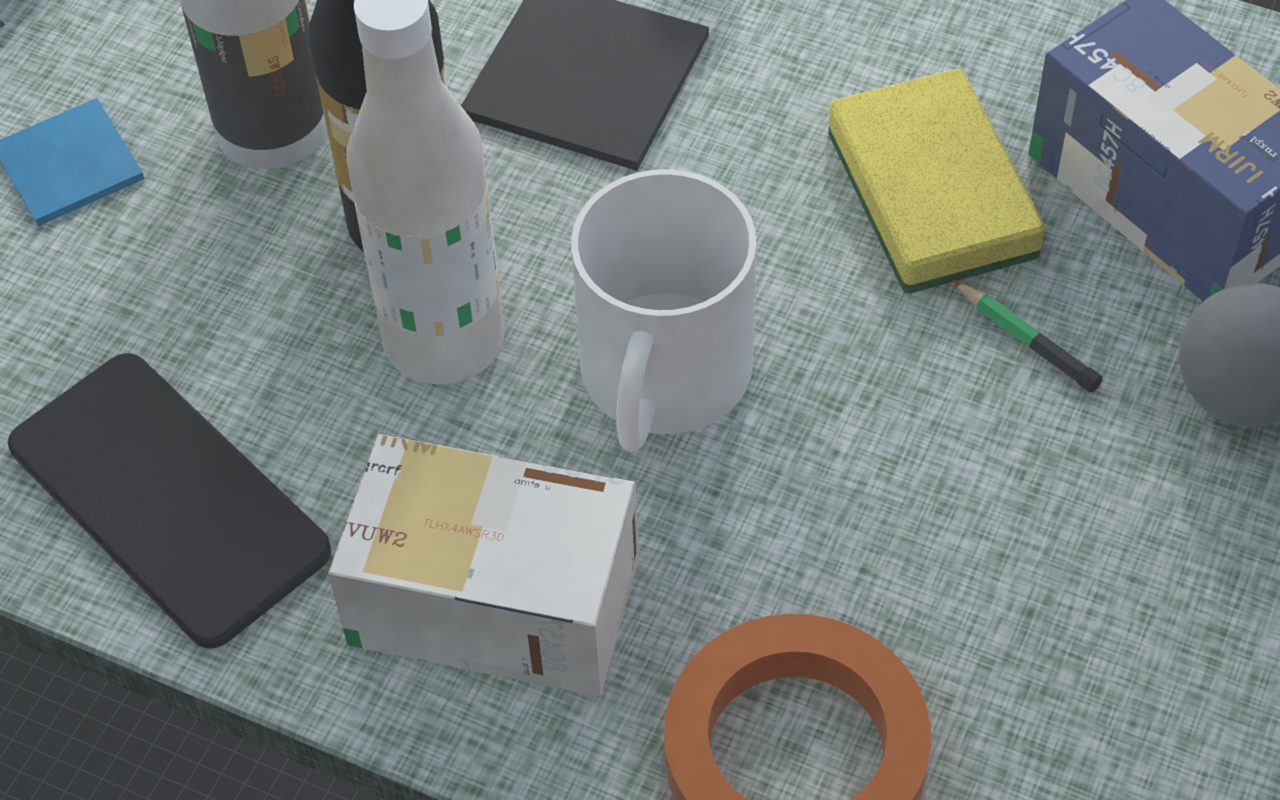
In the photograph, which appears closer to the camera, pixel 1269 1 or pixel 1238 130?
pixel 1238 130

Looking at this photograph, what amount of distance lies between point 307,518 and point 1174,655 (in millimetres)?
396

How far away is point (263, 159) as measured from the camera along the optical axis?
120.7cm

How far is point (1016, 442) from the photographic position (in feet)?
3.640

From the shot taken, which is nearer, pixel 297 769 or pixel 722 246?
pixel 722 246

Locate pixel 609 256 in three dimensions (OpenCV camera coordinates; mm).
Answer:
(-14, -68, 1117)

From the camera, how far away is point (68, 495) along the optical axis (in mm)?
1096

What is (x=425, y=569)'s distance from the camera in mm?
1003

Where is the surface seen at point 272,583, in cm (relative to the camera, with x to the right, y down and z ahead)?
(-16.6, 8.3, 106.7)

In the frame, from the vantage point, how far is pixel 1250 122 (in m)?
1.115

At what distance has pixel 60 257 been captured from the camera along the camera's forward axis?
1.185 metres

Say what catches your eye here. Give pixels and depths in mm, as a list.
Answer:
- ball [1235, 355]: 1064 mm
- sponge [935, 180]: 1167 mm

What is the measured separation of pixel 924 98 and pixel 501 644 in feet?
1.227

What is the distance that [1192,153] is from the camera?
1.105 m

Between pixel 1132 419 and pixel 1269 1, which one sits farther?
pixel 1269 1

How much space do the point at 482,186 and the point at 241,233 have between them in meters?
0.195

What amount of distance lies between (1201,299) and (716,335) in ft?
0.841

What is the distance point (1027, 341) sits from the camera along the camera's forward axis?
1.134m
